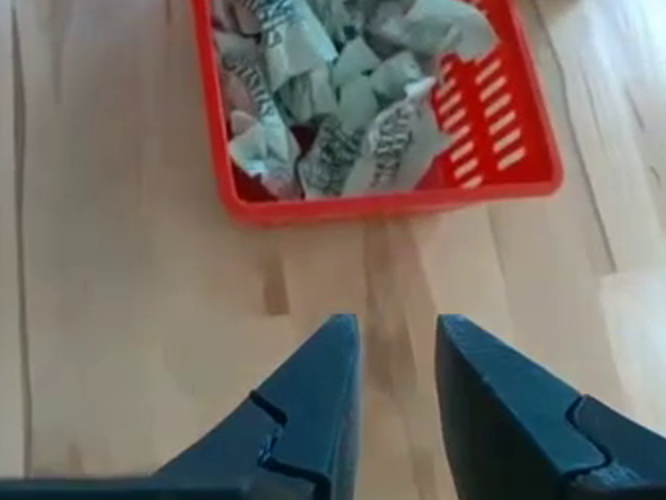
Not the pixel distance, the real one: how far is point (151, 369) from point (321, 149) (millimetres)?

92 millimetres

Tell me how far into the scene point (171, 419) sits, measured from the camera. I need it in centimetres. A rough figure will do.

21 centimetres

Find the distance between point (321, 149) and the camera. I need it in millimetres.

223 millimetres

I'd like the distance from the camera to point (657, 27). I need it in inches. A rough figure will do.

13 inches

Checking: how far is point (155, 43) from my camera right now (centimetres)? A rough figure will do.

25 centimetres

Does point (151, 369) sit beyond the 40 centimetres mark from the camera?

No

